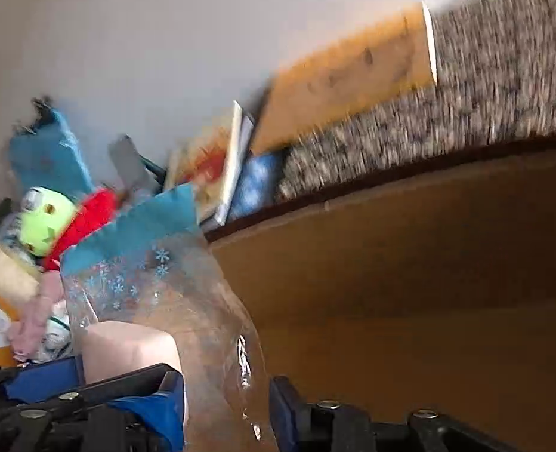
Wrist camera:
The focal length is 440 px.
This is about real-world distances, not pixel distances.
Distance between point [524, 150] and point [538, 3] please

About 35 cm

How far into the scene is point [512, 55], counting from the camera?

About 36 cm

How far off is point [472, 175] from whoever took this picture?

About 18 cm

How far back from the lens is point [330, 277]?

About 27 cm

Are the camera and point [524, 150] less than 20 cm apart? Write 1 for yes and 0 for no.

1

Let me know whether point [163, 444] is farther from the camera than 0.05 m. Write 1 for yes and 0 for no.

1

